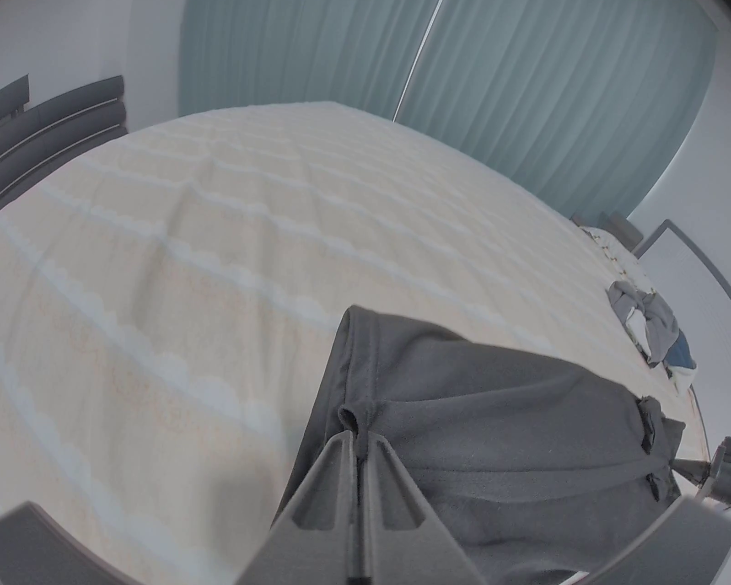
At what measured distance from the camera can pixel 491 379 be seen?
0.487 feet

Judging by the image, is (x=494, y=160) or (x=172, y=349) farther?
(x=494, y=160)

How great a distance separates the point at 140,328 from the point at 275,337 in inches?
3.28

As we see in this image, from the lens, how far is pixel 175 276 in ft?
0.444

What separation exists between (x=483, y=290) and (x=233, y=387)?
238 mm

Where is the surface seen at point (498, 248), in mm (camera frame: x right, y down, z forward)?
(195, -67, 323)

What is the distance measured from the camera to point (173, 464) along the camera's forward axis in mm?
71

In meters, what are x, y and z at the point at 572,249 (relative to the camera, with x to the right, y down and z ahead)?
(0.592, -0.135, 0.552)

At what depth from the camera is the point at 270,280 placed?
0.160 metres

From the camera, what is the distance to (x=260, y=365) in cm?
11.9

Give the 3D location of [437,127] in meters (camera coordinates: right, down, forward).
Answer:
(0.399, -0.925, 1.163)

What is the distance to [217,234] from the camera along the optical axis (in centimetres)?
17.3

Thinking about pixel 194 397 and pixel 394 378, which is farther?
pixel 394 378

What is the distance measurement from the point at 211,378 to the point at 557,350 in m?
0.316

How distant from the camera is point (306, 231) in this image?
207 millimetres

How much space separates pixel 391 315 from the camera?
0.160m

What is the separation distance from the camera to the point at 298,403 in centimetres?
11.2

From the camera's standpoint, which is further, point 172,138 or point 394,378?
point 172,138

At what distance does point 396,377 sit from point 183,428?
0.382 feet

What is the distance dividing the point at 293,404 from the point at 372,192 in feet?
0.901

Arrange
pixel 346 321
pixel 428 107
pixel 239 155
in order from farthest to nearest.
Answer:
pixel 428 107
pixel 239 155
pixel 346 321

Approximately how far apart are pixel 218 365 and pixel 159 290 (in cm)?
7.1

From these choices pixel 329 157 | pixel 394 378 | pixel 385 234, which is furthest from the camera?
pixel 329 157
